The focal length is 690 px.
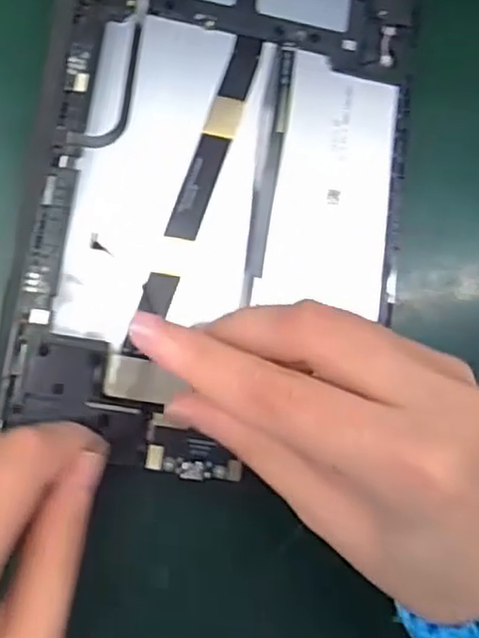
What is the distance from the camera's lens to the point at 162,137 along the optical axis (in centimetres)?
27.2

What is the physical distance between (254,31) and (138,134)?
0.231 feet

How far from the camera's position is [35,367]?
257 mm

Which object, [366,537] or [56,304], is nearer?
[366,537]

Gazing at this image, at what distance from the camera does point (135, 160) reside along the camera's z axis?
0.269 m

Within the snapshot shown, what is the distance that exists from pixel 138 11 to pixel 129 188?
7.6 cm

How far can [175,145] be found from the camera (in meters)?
0.274

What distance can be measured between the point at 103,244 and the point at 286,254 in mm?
74

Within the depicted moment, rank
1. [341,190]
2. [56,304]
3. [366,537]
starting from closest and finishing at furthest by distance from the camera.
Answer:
[366,537] < [56,304] < [341,190]

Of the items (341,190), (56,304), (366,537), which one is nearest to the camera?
(366,537)

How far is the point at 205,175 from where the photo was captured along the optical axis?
27.7cm

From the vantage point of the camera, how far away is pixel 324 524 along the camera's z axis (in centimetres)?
21.5

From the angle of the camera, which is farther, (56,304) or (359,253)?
(359,253)

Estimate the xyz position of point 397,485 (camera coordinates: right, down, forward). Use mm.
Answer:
(37, 39, 185)

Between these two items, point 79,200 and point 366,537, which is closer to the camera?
point 366,537

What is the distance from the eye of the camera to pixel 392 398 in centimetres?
19.0

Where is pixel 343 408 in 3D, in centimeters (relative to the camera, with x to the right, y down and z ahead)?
(2.5, 2.1, 18.7)

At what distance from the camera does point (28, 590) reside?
184 mm

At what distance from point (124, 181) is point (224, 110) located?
0.054m

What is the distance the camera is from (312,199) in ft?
0.953

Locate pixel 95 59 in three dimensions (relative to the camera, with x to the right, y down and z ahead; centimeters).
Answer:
(-5.9, -10.7, 26.5)

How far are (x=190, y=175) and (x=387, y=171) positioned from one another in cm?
8.7

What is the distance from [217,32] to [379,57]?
0.073 meters
